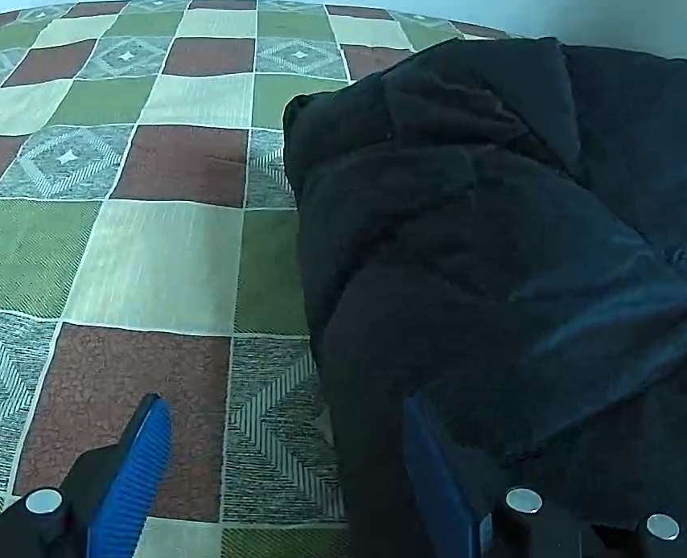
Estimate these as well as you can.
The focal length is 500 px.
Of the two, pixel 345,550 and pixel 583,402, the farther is pixel 345,550.
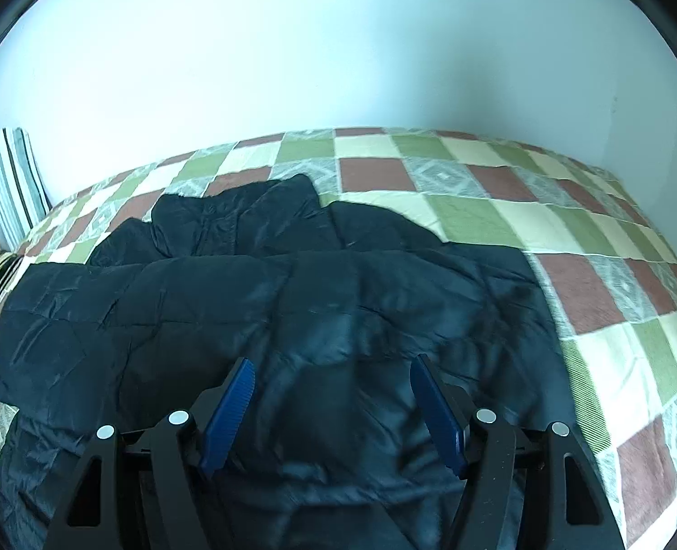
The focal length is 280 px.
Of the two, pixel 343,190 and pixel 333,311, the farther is pixel 343,190.
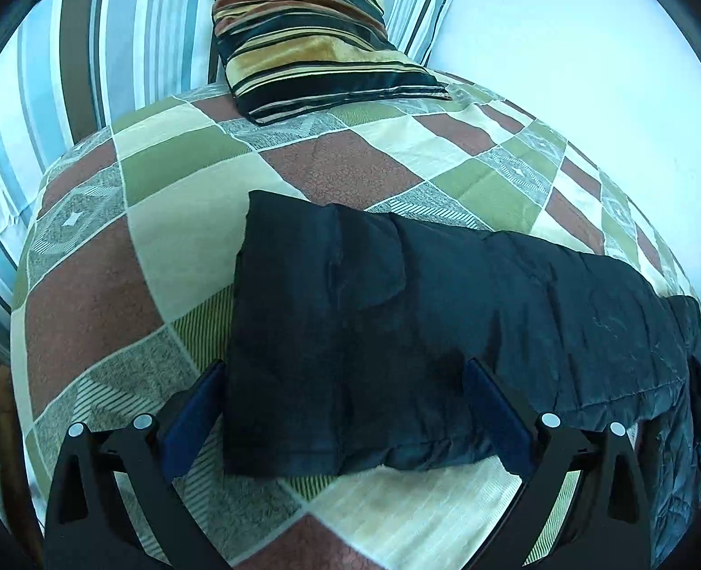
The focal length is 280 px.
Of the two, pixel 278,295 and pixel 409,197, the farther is pixel 409,197.
